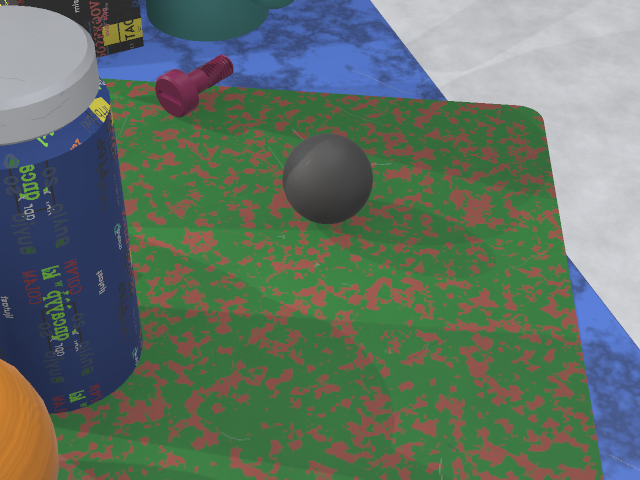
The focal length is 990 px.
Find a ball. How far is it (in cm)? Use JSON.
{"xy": [327, 178], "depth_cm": 41.5}
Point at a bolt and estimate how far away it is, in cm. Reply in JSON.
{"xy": [187, 87], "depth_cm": 48.7}
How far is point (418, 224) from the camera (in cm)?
44.5
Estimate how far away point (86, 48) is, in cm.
29.1
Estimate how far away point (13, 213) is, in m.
0.290
